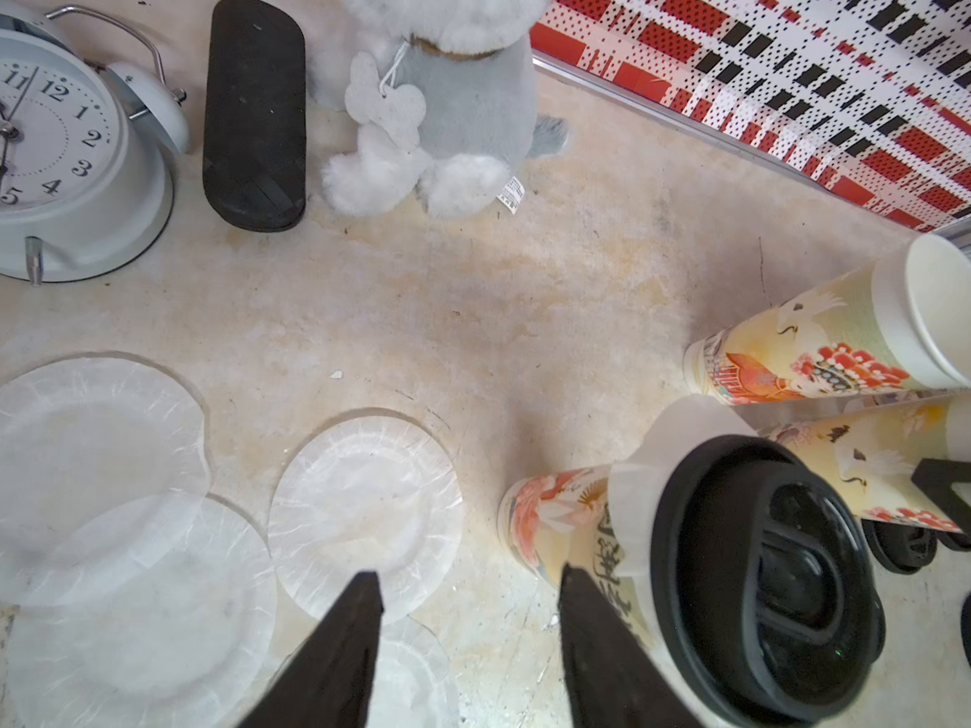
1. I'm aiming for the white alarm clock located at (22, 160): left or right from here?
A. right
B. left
B. left
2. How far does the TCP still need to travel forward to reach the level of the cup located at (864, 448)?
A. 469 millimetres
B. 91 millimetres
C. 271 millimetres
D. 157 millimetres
D. 157 millimetres
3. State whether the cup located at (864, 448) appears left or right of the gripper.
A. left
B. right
B. right
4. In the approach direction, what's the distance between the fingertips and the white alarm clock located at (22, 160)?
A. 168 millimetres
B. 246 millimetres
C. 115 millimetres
A. 168 millimetres
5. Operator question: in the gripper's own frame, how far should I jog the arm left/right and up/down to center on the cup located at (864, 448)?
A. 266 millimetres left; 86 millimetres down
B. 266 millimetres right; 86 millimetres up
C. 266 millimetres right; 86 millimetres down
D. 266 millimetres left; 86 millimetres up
C. 266 millimetres right; 86 millimetres down
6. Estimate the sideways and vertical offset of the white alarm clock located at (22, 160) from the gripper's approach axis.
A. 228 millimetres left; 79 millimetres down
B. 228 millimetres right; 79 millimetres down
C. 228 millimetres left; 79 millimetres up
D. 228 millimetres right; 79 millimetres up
C. 228 millimetres left; 79 millimetres up
